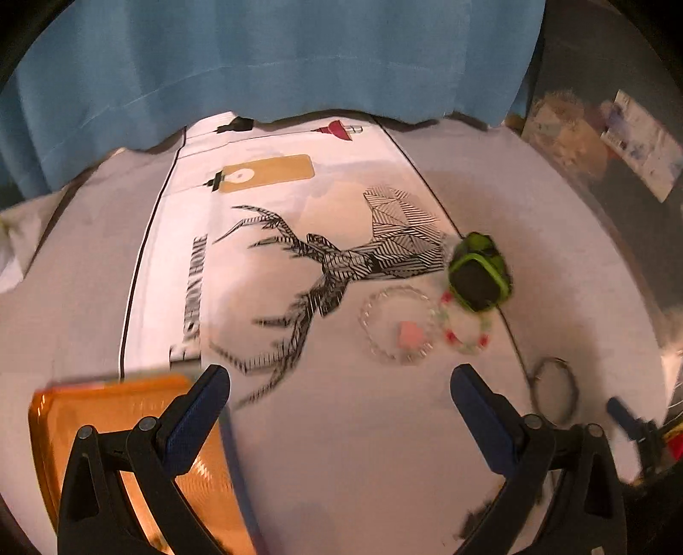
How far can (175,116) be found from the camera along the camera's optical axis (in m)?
0.29

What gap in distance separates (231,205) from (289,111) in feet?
0.59

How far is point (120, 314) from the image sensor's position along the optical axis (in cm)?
17.9

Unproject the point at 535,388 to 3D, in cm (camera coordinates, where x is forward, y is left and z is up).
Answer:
(16.1, -16.1, -8.1)

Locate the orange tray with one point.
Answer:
[112,409]

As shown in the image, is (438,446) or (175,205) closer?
(438,446)

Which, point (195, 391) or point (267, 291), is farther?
point (267, 291)

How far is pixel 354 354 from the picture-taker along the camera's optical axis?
176 millimetres

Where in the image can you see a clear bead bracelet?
(396,324)

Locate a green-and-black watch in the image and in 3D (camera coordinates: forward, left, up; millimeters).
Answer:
(480, 271), at (172, -102, 14)

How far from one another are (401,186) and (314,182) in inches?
3.85

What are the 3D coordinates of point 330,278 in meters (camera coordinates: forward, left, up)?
(0.207, 0.007, 0.009)

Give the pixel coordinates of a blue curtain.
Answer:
[273, 56]

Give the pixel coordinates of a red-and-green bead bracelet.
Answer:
(465,328)

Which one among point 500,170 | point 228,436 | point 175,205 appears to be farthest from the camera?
point 500,170

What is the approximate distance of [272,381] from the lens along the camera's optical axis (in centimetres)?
16.3

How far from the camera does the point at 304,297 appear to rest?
0.647ft

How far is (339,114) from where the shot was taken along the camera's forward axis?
377 mm

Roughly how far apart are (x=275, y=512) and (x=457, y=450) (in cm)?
12.6

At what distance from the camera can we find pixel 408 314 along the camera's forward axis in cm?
19.3

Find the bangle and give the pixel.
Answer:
(553, 386)

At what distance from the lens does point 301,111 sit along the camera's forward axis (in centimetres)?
31.5

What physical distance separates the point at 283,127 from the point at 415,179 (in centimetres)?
22.5
